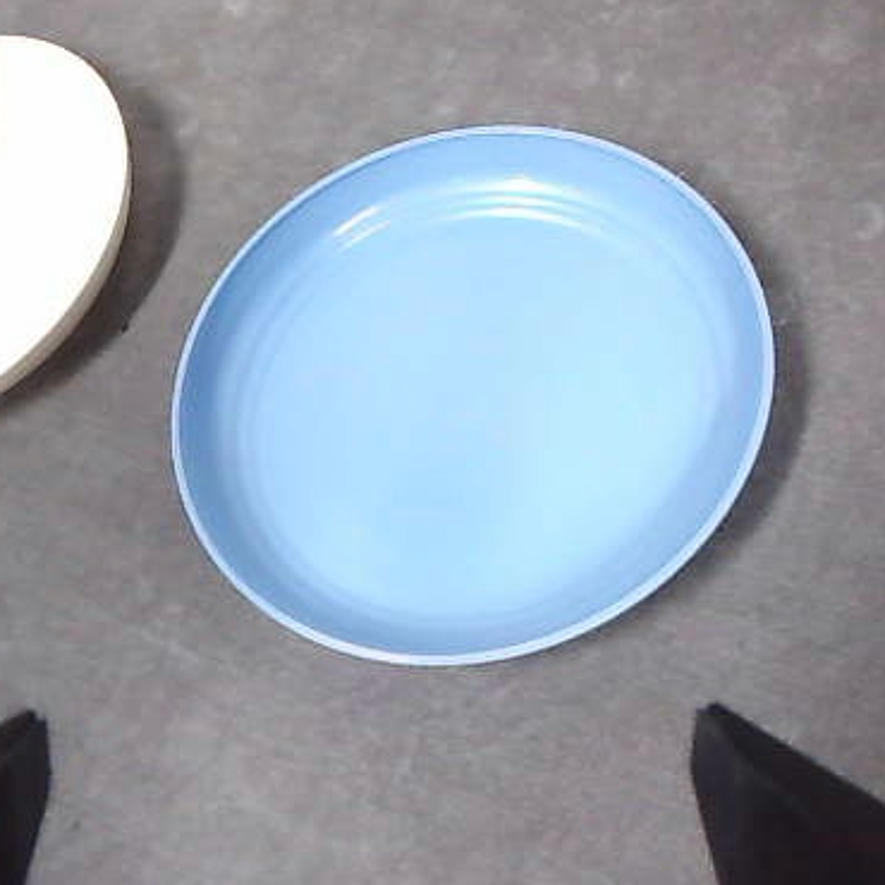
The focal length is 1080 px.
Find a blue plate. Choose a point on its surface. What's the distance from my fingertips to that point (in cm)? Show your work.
Where the fingertips would meet: pixel (379, 743), depth ≈ 12.3 cm
Blue plate: pixel (472, 405), depth ≈ 37.1 cm
Ahead = object depth − fingertip depth = 37.1 − 12.3 = 24.8 cm
Right of the fingertips ≈ 3.4 cm
Down from the fingertips ≈ -5.7 cm
Total distance = √(ahead² + right² + down²) = √(24.8² + 3.4² + (-5.7)²) = 25.7 cm
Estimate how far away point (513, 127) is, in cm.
38.7
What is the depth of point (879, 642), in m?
0.311
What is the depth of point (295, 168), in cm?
44.5
